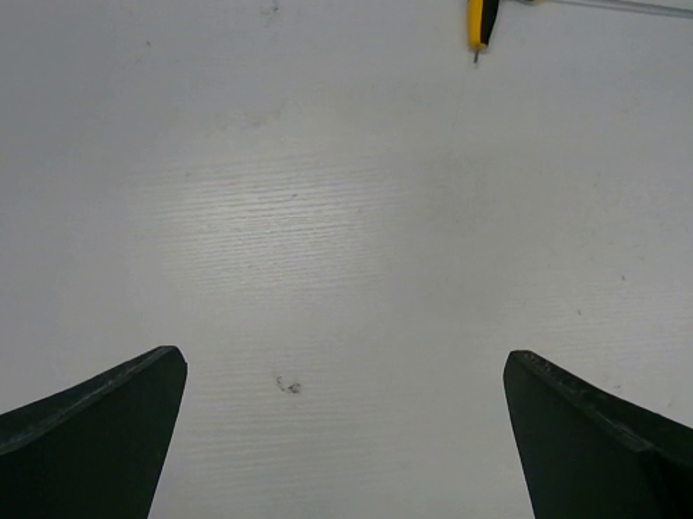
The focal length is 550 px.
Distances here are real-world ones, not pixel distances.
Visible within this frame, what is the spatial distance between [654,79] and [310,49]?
0.25 m

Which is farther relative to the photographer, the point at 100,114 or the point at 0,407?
the point at 100,114

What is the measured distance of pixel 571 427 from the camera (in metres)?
0.10

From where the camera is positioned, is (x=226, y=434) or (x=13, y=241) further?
(x=13, y=241)

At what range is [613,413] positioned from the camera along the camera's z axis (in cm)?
9.3

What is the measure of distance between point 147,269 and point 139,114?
0.11 meters

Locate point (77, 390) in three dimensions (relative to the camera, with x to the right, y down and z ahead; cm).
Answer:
(-5.4, 2.6, 10.9)

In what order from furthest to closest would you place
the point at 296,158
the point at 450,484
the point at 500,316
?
the point at 296,158, the point at 500,316, the point at 450,484

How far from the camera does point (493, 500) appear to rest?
1.085 ft

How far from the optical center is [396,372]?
0.35 metres

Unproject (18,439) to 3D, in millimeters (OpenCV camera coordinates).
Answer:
(-50, 28, 83)

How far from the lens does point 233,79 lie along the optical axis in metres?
0.40

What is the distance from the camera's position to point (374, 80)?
0.40m

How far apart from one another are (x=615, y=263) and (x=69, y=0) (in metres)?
0.43

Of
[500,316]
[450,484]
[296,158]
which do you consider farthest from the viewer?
[296,158]

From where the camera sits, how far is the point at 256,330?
35.9 cm

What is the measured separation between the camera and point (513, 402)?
140 mm

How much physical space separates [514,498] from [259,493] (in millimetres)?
161

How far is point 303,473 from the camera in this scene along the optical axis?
13.32 inches

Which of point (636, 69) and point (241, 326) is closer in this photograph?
point (241, 326)

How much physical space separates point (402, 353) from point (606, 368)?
0.441 feet

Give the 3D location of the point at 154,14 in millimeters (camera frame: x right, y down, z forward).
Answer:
(-140, -178, 414)

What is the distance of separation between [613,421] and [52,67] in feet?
1.44
